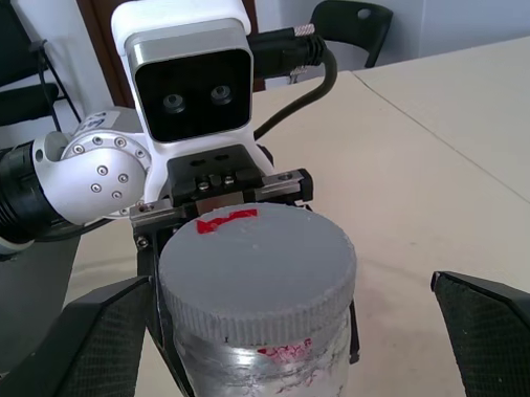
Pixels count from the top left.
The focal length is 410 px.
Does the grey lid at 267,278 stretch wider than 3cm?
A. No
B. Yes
B.
